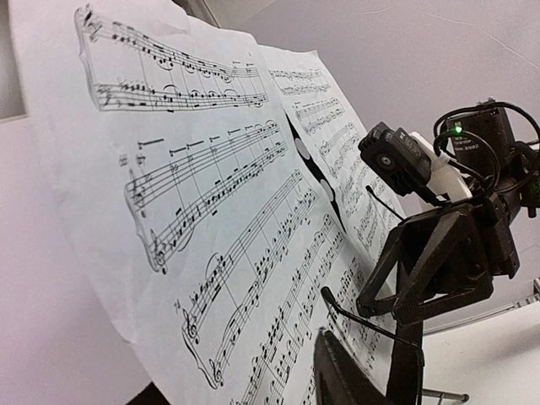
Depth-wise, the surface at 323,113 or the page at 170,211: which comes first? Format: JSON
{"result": "page at 170,211"}
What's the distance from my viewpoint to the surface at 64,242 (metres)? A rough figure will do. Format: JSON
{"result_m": 0.40}
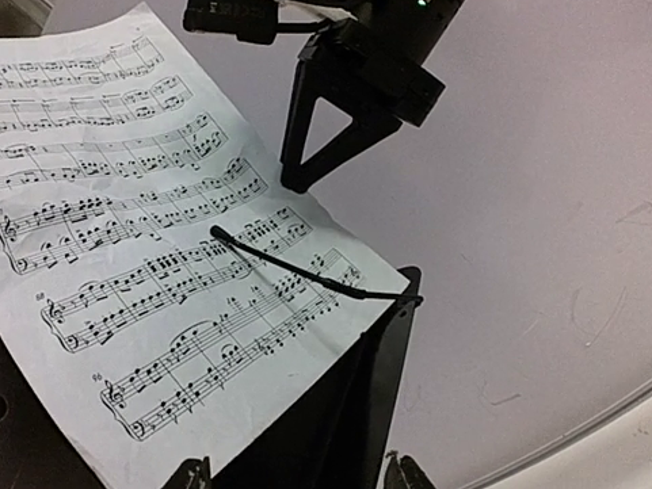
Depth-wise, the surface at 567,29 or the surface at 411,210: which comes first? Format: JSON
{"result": "surface at 567,29"}
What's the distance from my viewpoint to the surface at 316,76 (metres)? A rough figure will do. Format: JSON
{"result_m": 0.24}
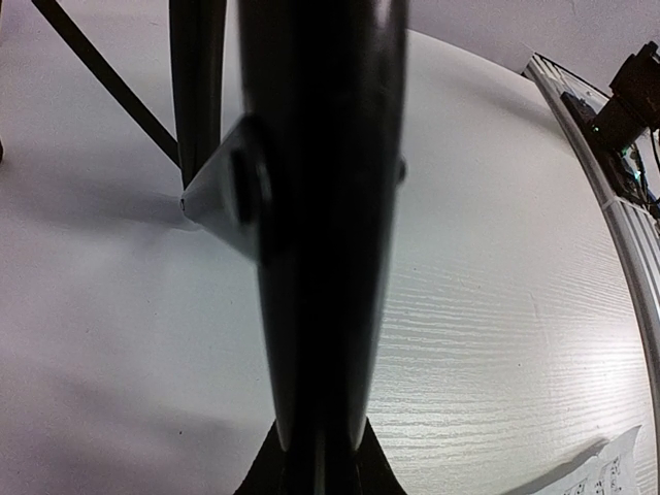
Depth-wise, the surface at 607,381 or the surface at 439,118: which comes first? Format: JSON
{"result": "surface at 607,381"}
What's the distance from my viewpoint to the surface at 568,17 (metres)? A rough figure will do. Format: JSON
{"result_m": 0.37}
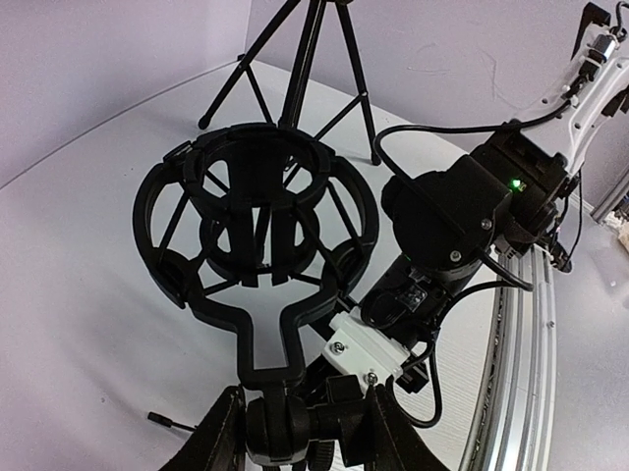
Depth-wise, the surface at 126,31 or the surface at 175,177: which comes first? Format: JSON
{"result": "surface at 175,177"}
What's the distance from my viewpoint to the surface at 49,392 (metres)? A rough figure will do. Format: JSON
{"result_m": 0.23}
